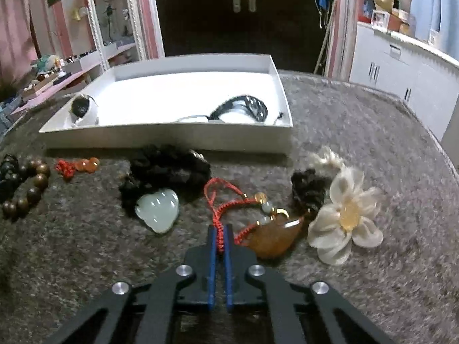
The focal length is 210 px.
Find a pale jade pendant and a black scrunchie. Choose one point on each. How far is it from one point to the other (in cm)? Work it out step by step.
Pale jade pendant: at (158, 209), depth ≈ 14.9 cm
Black scrunchie: at (168, 167), depth ≈ 16.6 cm
Difference across the image ≈ 3.2 cm
Depth difference = 16.6 − 14.9 = 1.7 cm
Total distance = √(difference across the image² + depth difference²) = √(3.2² + 1.7²) = 3.6 cm
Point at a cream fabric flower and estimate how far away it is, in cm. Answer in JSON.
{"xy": [343, 214], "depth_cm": 12.0}
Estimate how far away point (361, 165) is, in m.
0.18
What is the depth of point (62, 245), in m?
0.13
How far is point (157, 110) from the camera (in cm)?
26.6
